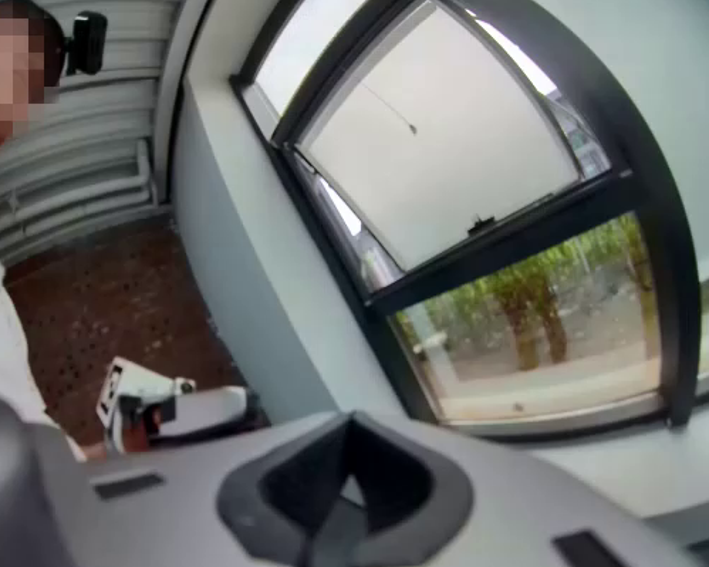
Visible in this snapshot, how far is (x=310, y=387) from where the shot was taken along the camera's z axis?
67.1 cm

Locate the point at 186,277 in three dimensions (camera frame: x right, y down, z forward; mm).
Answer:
(-1351, -76, 1462)

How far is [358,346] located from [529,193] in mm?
817

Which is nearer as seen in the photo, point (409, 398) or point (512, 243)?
point (512, 243)

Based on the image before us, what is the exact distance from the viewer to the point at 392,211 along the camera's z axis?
902 millimetres

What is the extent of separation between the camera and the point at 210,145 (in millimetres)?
684

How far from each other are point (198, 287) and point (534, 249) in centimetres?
200.0

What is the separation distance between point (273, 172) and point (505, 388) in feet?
4.740

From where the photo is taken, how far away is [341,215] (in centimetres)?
96.1

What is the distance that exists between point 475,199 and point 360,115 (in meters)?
0.540

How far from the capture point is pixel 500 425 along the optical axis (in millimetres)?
600

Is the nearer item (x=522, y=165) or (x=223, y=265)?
(x=522, y=165)

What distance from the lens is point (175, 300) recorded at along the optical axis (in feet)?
4.380

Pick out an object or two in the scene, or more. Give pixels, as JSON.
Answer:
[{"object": "cord", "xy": [388, 105]}]

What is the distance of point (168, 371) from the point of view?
109.2 centimetres

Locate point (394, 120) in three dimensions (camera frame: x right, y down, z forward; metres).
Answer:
(0.147, -0.608, 0.697)

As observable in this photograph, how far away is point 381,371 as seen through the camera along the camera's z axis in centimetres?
77.6

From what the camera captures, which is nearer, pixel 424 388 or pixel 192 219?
pixel 424 388
